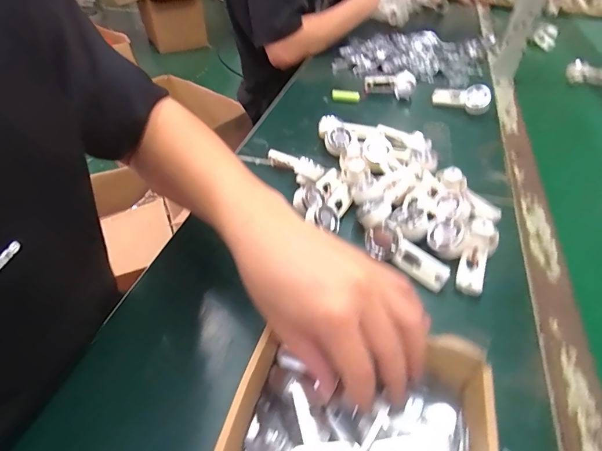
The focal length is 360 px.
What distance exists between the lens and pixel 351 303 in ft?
0.755

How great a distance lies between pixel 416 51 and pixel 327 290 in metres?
0.688

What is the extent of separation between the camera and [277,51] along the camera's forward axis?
2.617 ft

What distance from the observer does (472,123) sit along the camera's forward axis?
0.590 meters

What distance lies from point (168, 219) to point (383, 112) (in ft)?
1.857

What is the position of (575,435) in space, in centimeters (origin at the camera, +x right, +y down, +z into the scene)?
(21.0, 16.0, 27.2)

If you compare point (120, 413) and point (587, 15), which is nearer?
point (120, 413)

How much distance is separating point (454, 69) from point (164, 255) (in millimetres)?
676

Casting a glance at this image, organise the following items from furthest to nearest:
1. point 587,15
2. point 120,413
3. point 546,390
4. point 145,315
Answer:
point 587,15 > point 145,315 > point 120,413 > point 546,390

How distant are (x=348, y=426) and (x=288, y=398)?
0.169 ft

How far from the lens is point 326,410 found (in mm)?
274

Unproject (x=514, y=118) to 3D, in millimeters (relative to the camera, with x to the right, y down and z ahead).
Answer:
(368, -185, 614)

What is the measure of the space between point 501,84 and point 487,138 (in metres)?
0.227

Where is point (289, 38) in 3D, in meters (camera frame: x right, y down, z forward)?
(-0.025, -0.410, 0.780)

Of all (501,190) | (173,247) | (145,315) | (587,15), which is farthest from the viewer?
(587,15)

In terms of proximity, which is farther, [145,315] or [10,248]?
[145,315]

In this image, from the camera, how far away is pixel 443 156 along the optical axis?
0.547 m

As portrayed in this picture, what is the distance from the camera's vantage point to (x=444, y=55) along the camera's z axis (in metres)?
0.747

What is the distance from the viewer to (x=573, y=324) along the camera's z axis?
1.092 feet

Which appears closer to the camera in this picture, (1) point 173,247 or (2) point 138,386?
(2) point 138,386

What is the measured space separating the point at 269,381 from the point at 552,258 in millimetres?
336

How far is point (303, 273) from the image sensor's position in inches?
9.61

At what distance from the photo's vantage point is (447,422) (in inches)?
10.62
